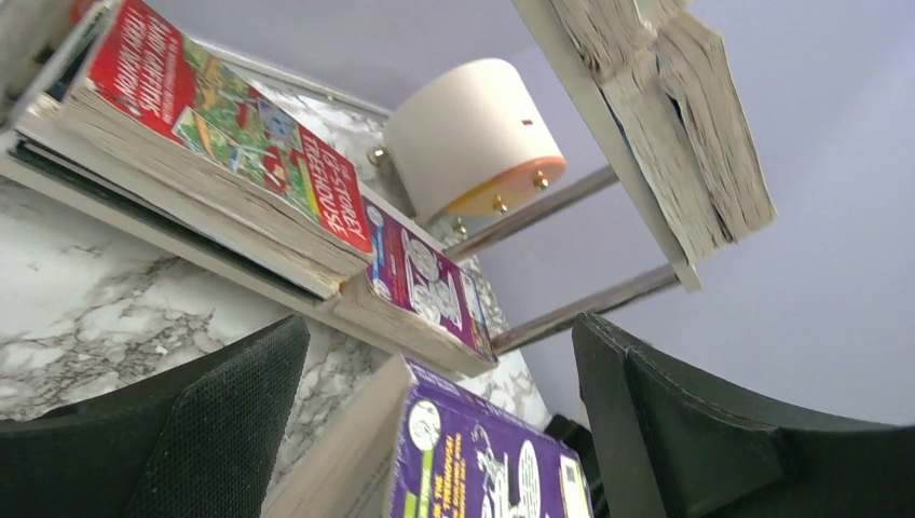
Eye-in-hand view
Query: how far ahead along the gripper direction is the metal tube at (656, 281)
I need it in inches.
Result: 7.9 inches
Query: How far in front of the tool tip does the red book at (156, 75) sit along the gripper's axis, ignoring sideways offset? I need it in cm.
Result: 18.0 centimetres
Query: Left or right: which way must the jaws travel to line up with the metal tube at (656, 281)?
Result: right
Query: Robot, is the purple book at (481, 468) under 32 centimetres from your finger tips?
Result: yes
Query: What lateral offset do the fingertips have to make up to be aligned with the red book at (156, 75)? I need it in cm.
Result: 17.0 centimetres to the left
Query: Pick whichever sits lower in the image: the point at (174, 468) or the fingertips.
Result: the point at (174, 468)
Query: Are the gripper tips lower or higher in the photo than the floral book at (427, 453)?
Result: higher
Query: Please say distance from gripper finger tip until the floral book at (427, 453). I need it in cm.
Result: 10.8 centimetres
